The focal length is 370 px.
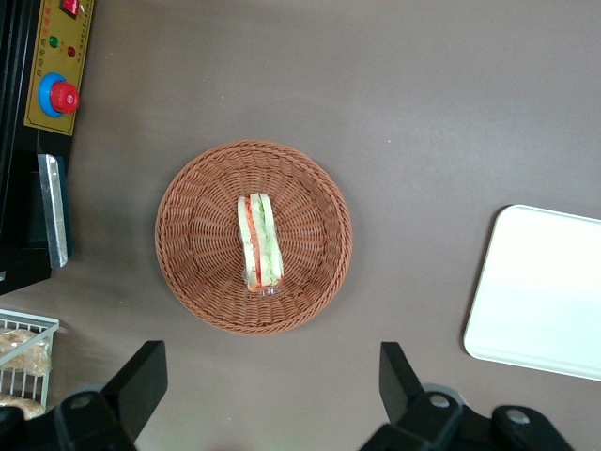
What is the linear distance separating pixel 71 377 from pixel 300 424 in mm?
408

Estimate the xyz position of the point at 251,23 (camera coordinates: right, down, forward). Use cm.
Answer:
(-7.8, -31.3, 54.7)

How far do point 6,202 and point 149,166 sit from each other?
190mm

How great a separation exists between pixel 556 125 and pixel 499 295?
0.926 feet

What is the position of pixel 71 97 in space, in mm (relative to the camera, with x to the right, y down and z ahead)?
(-319, -184, 499)

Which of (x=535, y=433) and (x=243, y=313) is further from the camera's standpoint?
(x=243, y=313)

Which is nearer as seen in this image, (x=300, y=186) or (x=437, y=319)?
(x=300, y=186)

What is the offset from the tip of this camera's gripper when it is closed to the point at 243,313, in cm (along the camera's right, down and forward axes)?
(-8.2, 7.9, 41.5)

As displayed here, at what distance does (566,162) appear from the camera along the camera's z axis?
1.872 feet

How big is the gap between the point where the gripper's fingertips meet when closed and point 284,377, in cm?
50.7

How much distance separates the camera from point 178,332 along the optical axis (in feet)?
2.025

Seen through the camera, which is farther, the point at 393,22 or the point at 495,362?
the point at 495,362

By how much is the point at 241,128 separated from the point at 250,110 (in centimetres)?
3.0

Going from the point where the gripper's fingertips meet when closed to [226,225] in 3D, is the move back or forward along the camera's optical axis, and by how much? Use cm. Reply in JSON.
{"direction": "forward", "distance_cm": 41.4}

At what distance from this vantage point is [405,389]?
0.374 ft

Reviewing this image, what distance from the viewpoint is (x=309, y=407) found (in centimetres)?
63.6

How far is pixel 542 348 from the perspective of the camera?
0.612m

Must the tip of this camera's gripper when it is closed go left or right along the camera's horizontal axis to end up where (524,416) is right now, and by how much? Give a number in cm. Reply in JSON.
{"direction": "right", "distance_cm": 7.0}

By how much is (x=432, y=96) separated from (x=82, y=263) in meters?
0.625

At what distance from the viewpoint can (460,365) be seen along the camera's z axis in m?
0.622

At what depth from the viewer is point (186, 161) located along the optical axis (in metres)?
0.576

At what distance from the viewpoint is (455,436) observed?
0.096 metres

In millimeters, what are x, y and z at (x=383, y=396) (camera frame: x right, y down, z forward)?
(31, 64, 140)

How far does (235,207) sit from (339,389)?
36.1 centimetres

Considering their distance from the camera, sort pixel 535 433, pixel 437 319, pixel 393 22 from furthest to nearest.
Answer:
pixel 437 319, pixel 393 22, pixel 535 433

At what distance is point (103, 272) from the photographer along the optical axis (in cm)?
60.3

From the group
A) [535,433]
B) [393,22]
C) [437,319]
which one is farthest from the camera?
[437,319]
